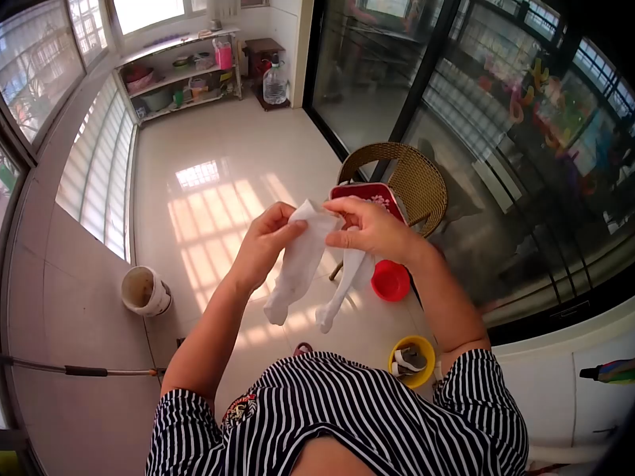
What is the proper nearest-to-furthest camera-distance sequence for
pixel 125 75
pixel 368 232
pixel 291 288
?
pixel 368 232 < pixel 291 288 < pixel 125 75

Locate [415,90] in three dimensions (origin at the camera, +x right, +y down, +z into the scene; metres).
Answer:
(0.490, -0.712, 0.959)

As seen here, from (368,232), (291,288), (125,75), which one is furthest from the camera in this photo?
(125,75)

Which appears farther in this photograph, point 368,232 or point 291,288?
point 291,288

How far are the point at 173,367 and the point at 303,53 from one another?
7.054 feet

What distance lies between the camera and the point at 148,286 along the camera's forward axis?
123.8 centimetres

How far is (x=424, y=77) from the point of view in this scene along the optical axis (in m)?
0.885

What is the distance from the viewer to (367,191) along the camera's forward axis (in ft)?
4.182

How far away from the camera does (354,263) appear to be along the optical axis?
0.355 meters

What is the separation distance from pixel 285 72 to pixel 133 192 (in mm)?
1687

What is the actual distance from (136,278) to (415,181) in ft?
5.354

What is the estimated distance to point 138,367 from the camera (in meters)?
0.983

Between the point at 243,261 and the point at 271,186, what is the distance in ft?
4.762

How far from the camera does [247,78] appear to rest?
79.24 inches

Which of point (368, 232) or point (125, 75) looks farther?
point (125, 75)

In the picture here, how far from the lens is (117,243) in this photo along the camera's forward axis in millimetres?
1183

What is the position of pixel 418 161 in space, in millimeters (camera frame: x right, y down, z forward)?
(515, -388, 1119)

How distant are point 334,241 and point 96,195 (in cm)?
151.1

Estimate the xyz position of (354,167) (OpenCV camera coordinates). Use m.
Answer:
(0.197, -0.371, 1.239)

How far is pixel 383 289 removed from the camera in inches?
55.43

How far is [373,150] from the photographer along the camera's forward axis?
1180mm

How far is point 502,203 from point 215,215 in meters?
2.430
